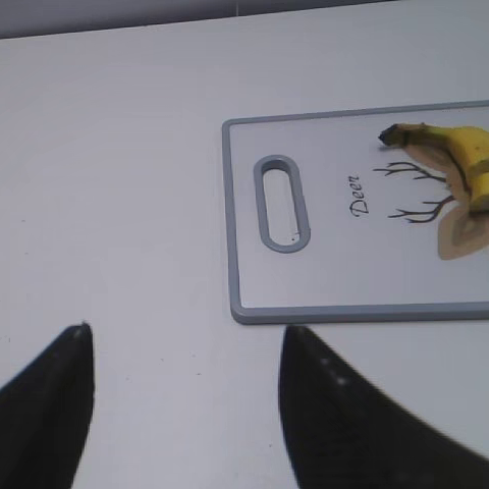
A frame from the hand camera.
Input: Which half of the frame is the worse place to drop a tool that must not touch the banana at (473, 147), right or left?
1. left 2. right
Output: 2
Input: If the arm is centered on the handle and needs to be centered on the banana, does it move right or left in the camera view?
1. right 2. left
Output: 1
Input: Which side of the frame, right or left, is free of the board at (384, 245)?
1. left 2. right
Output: 1
